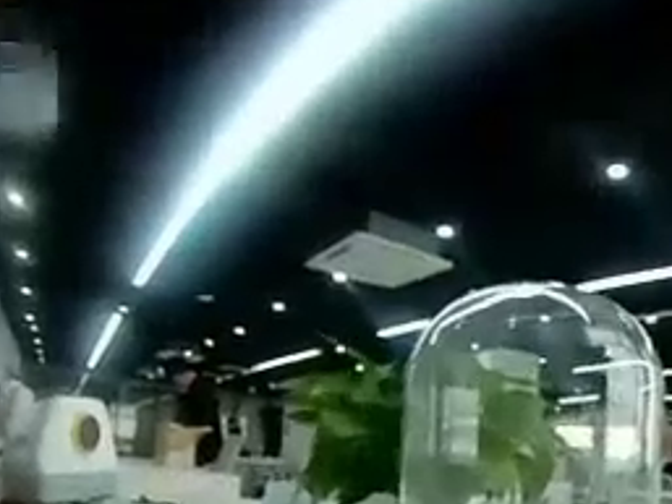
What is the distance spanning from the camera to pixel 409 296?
16.816 feet

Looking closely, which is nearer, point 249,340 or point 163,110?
point 163,110

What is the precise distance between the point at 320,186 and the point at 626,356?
12.334 ft

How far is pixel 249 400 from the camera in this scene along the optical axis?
18.151ft

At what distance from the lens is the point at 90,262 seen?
5.219 meters

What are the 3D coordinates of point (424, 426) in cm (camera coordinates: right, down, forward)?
(4.4, 8.8, 26.7)

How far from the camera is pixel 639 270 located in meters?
3.853

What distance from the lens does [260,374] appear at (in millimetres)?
5741

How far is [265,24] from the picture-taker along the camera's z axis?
2.632m

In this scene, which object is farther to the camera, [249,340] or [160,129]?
[249,340]

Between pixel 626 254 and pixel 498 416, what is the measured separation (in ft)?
13.365

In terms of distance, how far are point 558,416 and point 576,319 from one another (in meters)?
0.049

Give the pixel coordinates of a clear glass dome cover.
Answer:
(529, 458)

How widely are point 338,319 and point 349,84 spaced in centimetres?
309.1

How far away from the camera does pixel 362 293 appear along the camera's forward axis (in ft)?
17.191

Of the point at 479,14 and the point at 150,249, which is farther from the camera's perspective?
the point at 150,249

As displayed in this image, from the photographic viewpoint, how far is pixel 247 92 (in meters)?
3.079

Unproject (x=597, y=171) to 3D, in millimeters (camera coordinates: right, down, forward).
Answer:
(1543, -554, 3132)
